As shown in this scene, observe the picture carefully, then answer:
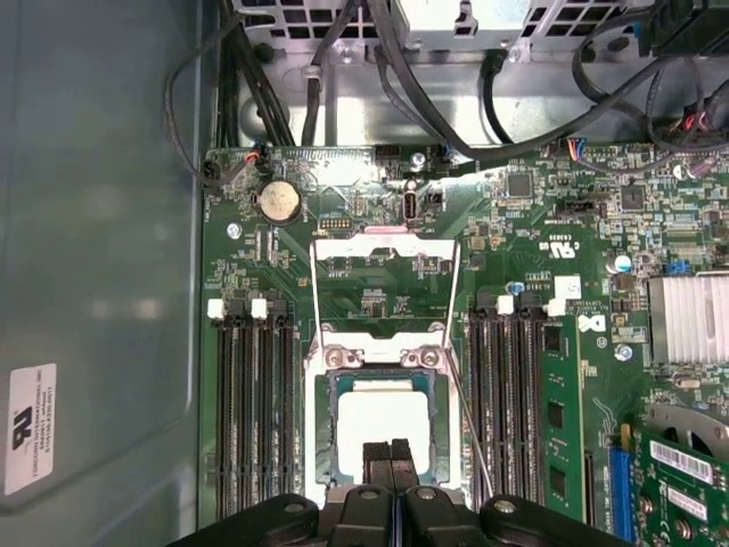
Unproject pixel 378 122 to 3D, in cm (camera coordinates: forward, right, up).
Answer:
(25.0, 0.9, 8.6)

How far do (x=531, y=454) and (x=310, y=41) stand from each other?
0.244 metres

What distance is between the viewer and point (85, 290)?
0.454ft

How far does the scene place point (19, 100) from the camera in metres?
0.112

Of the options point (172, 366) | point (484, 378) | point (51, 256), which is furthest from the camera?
point (484, 378)

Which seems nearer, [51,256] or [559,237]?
[51,256]

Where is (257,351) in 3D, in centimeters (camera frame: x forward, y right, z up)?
(22.2, -5.1, -3.6)

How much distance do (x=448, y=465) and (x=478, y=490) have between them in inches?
0.75

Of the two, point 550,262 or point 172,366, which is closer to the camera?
point 172,366

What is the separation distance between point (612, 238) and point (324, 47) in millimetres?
182

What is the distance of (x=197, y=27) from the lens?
0.231 meters

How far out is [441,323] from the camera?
226 millimetres

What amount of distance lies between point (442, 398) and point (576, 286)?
0.289ft

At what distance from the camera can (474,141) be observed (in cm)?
24.8

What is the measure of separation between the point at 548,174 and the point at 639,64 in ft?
0.307

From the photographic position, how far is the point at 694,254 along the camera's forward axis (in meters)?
0.228

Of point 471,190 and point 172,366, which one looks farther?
point 471,190

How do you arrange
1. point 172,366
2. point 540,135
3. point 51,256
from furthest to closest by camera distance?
1. point 540,135
2. point 172,366
3. point 51,256

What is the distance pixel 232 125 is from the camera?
0.251 meters

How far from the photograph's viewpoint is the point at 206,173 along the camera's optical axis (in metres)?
0.225

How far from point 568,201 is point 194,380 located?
8.07 inches

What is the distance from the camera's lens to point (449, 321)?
0.222m

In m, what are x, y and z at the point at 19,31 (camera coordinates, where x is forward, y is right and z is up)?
(0.113, -0.086, 0.062)
